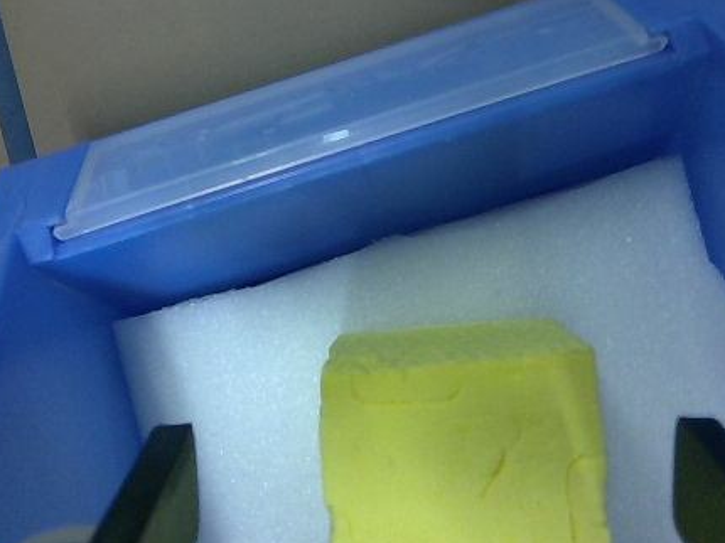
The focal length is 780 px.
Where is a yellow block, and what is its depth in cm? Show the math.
Location: (464, 449)
Opposite edges: (320, 453), (605, 439)
Size in the image = √((605 − 320)² + (453 − 439)²) = 285 px
Real size ≈ 5.8 cm
Distance = focal length × real size / size in the image = 780 × 5.8 / 285 = 15.9 cm
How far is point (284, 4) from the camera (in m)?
0.267
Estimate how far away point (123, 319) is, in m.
0.231
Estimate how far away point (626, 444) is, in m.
0.216
